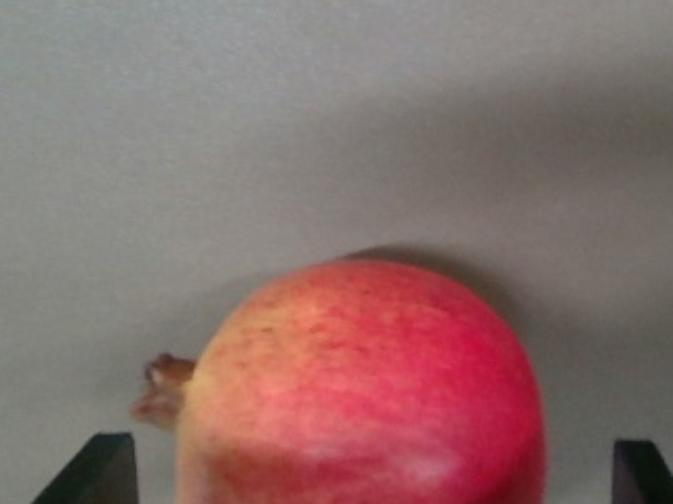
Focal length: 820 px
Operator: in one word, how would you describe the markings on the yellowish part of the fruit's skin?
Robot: speckled
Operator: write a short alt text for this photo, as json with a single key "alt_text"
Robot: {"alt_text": "a red and yellow pomegranate on a plain grey surface, with dark gripper tips at the lower left and right"}
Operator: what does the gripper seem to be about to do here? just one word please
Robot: grasp
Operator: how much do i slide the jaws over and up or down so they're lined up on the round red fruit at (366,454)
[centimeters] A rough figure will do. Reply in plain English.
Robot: You point straight at the round red fruit at (366,454) after moving 0 cm left and 1 cm up.
